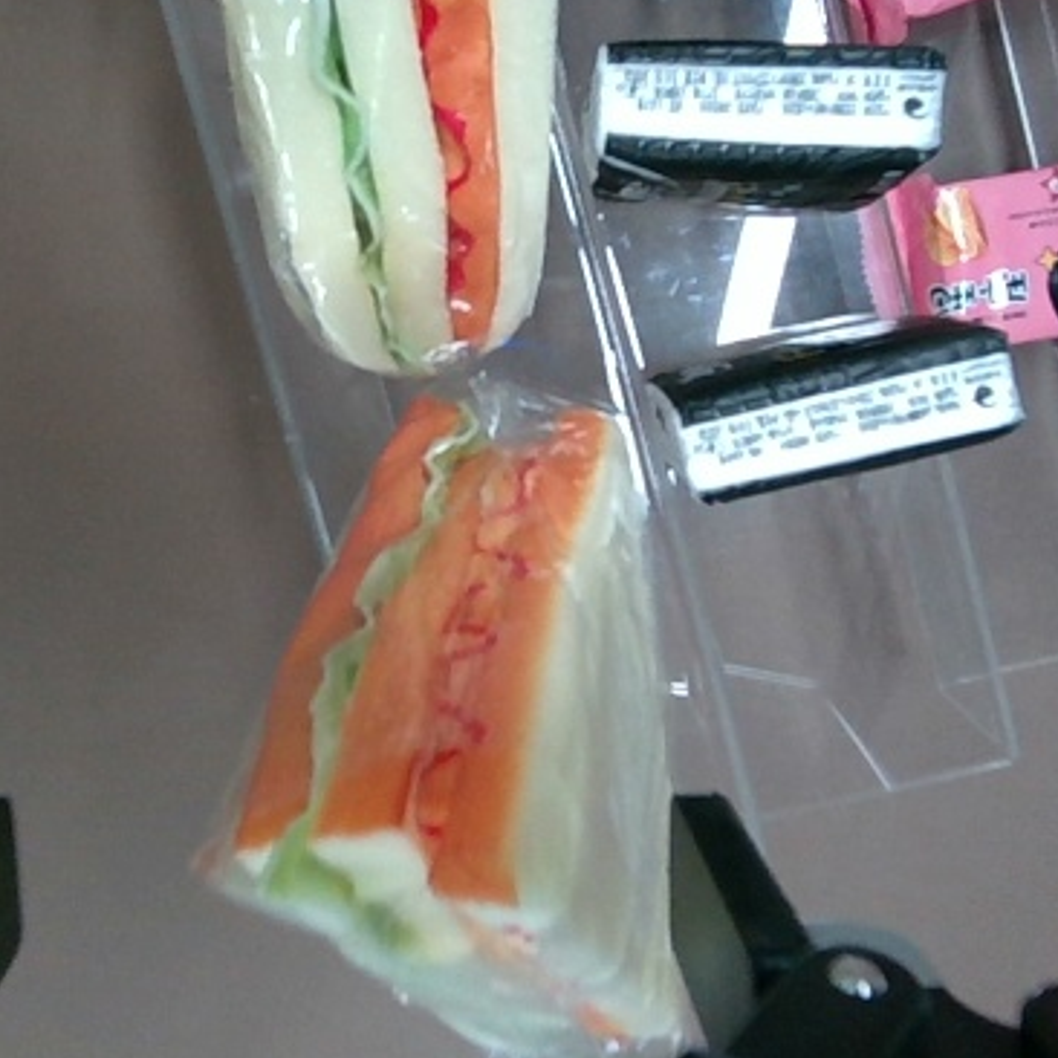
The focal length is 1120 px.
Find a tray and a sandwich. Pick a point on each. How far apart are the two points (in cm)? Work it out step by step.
Tray: pixel (851, 622), depth: about 39.2 cm
Sandwich: pixel (452, 810), depth: about 14.6 cm
Difference across the image: about 14.8 cm
Depth difference = 39.2 - 14.6 = 24.6 cm
Straight-line distance = sqrt(difference across the image^2 + depth difference^2) = sqrt(14.8^2 + 24.6^2) = 28.7 cm
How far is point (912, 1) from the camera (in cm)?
31.0
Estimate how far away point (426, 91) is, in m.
0.18
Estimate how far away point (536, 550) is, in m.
0.19
